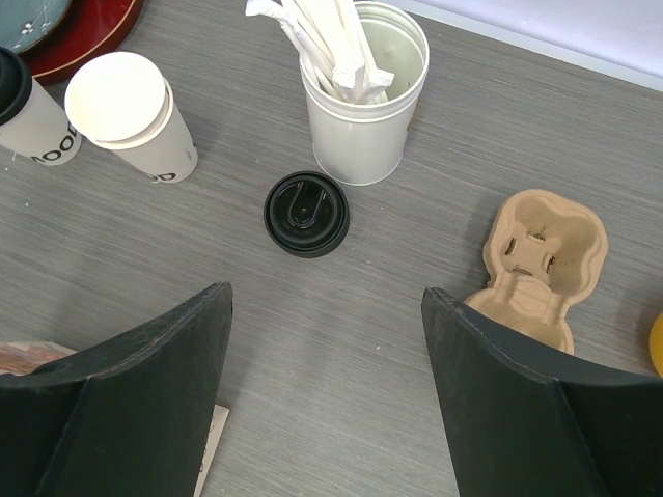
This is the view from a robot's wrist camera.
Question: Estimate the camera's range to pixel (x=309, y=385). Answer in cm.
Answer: 41.2

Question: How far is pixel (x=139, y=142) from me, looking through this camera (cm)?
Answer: 36.0

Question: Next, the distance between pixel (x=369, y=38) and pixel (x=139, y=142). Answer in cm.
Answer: 22.9

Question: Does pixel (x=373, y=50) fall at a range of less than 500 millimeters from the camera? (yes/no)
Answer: yes

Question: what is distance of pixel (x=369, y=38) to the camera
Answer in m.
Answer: 0.372

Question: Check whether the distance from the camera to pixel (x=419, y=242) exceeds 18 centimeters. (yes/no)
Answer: yes

